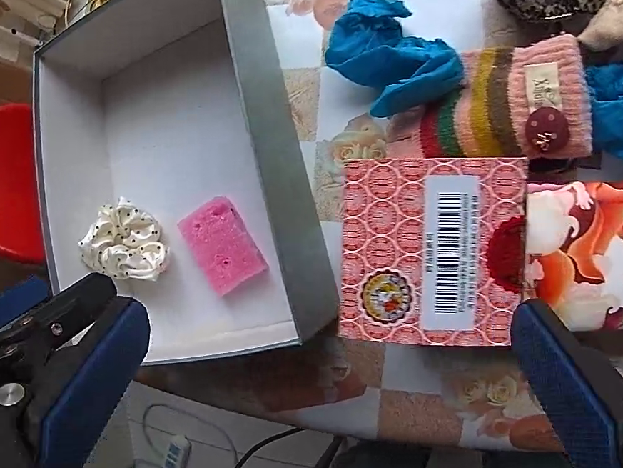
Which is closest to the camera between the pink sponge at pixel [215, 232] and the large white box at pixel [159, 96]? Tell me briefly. The pink sponge, I think.
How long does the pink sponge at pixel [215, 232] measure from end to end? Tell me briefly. 7.0 cm or so.
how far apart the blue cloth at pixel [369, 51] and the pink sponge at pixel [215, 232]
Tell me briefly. I get 18.2 cm.
